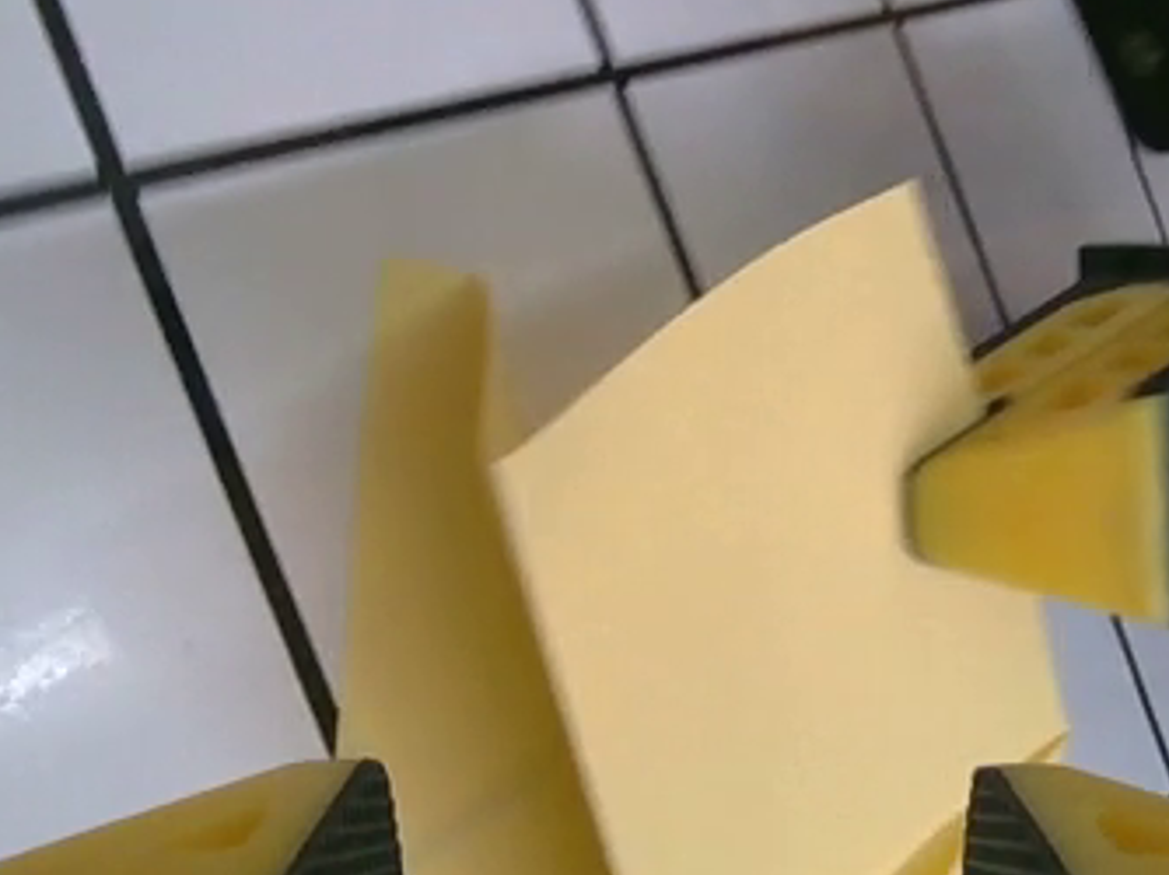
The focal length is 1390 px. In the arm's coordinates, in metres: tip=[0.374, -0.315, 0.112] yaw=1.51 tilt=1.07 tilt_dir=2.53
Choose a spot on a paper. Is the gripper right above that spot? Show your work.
Paper: pixel (757, 635)
Spot straight below the gripper: (80, 844)
Offset right in the picture: about 0.070 m
Offset up in the picture: about 0.028 m
Picture right, in the arm's axes = (cos(yaw), sin(yaw)) = (cos(1.51), sin(1.51)) = (0.061, 0.998)
Picture up, in the arm's axes = (-sin(yaw), cos(yaw)) = (-0.998, 0.061)
Move = offset right * picture right + offset up * picture up = 0.070 * (0.061, 0.998) + 0.028 * (-0.998, 0.061) = (-0.024, 0.072) m
New position = tip + move = (0.374, -0.315) + (-0.024, 0.072) = (0.350, -0.243) m
Length of the move = sqrt((-0.024)^2 + 0.072^2) = 0.076 m
Lined up (within 0.02 m)? 0.076 >= 0.02, so no
